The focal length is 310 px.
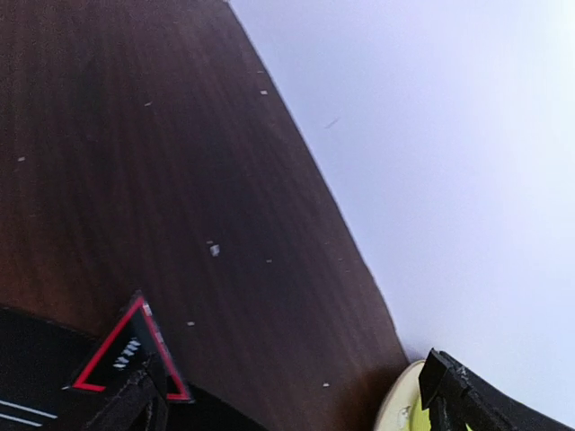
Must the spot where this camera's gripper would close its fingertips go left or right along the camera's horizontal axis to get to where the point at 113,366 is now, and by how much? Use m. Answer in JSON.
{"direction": "left", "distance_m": 0.089}

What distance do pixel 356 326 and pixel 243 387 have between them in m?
0.14

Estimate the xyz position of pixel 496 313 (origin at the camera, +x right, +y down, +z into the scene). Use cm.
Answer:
(21.3, 10.5, 25.6)

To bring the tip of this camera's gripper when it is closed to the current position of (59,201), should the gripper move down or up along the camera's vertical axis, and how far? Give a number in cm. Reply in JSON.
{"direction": "up", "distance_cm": 6.1}

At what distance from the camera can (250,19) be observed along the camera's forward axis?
377mm

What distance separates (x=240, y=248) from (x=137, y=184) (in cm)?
8.7

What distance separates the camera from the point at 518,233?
23.5 centimetres

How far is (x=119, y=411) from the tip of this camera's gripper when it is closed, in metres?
0.06

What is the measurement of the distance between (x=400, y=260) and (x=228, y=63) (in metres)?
0.29

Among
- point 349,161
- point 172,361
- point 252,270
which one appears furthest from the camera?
point 349,161

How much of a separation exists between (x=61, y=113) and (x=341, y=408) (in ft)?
1.01

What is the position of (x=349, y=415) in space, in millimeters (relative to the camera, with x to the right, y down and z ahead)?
(50, 173, 218)

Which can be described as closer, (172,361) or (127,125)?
(172,361)

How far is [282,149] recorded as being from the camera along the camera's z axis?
0.31m

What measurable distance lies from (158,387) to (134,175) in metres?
0.14

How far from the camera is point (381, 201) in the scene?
0.32 metres

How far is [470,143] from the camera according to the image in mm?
252

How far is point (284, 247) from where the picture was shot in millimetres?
254

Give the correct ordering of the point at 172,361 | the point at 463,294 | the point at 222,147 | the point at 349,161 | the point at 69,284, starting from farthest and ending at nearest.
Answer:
the point at 349,161, the point at 463,294, the point at 222,147, the point at 172,361, the point at 69,284

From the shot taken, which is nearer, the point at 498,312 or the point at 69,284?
the point at 69,284

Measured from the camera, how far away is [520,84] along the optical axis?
0.681 ft

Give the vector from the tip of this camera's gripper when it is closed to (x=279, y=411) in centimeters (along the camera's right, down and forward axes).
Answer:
(-1.0, 8.2, 8.7)

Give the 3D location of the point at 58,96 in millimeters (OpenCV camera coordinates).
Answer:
(-162, -81, 158)

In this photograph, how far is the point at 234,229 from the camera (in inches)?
8.87

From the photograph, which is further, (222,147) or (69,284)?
(222,147)

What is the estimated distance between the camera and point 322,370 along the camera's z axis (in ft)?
0.73
